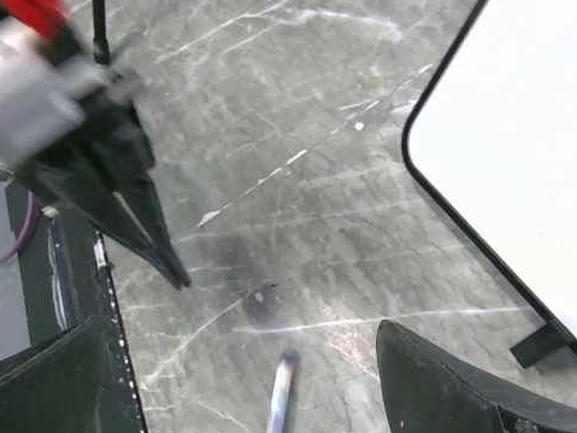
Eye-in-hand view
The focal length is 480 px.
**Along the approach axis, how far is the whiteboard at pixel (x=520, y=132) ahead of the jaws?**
~12.1 centimetres

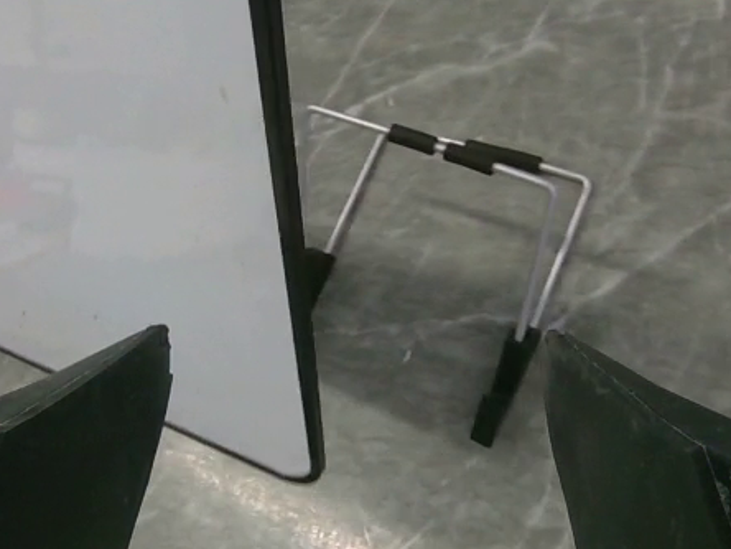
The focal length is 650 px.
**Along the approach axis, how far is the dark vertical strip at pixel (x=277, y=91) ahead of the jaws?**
~5.1 centimetres

